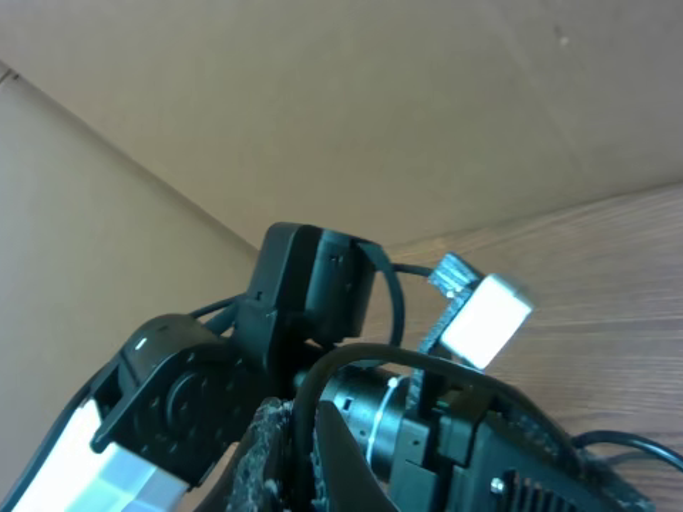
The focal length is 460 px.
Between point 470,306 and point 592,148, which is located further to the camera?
point 592,148

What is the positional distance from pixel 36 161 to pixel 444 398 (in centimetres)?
88.9

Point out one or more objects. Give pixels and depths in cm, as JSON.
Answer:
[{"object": "cardboard panel", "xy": [46, 157], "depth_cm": 82.7}]

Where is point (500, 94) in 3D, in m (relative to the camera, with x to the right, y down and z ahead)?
(0.165, -0.168, 0.491)

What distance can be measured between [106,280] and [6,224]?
0.638 feet

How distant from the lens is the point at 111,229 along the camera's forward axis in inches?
34.83

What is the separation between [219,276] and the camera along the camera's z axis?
1031 mm

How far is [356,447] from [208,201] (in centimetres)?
88.1

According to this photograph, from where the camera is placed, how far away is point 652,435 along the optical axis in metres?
0.415

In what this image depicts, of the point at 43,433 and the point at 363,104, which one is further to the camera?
the point at 43,433

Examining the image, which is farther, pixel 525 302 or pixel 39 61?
pixel 39 61

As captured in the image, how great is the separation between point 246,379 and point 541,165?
465 mm

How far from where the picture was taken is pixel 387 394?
0.233m

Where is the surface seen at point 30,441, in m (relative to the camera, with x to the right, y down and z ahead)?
(-0.525, 0.314, 0.740)

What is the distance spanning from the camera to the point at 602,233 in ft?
1.810

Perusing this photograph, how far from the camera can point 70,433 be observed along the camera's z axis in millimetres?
226

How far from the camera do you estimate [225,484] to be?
0.198ft

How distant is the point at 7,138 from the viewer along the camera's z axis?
791 mm
